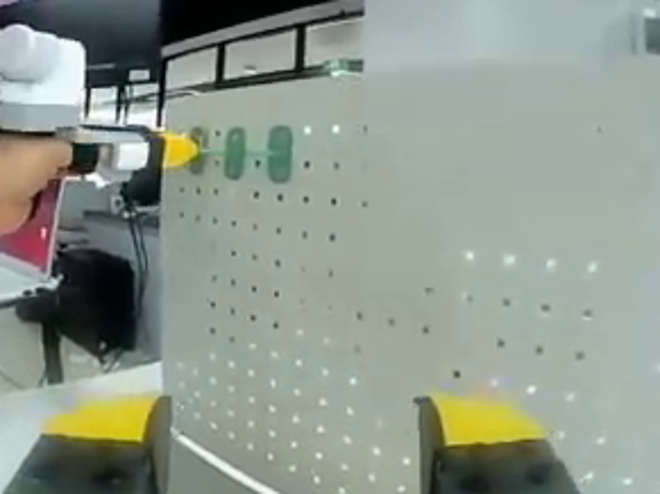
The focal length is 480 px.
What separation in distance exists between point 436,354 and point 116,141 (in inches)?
10.76

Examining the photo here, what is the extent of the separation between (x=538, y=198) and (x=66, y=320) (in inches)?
114.98

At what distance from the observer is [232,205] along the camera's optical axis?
401 millimetres

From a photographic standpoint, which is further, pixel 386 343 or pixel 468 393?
pixel 386 343

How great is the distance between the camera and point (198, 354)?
45.1 centimetres

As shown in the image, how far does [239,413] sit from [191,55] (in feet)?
15.84

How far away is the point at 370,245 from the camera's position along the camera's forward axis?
0.32 m

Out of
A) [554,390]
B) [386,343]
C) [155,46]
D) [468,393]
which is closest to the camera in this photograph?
[554,390]

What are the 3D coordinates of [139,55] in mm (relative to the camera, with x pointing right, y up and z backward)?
(-254, 253, -567)

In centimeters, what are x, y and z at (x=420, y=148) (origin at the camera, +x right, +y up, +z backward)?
(5.8, 6.1, -29.3)

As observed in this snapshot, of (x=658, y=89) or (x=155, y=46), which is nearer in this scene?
(x=658, y=89)

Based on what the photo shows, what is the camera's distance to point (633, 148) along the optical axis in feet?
0.71

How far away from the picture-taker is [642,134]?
0.696 feet

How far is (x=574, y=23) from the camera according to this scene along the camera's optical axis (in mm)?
2231

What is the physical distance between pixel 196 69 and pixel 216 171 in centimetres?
466.2

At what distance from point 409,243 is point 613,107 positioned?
0.15m

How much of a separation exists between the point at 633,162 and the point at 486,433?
7.66 inches

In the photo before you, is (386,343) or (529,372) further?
(386,343)

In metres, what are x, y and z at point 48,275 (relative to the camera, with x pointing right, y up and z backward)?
(-0.428, -0.057, -0.647)

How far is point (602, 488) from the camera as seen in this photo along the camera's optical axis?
237mm

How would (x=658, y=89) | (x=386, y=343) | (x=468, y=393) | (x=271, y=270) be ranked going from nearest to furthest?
1. (x=658, y=89)
2. (x=468, y=393)
3. (x=386, y=343)
4. (x=271, y=270)

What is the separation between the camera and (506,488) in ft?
0.26

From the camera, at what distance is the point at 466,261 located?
0.28 m
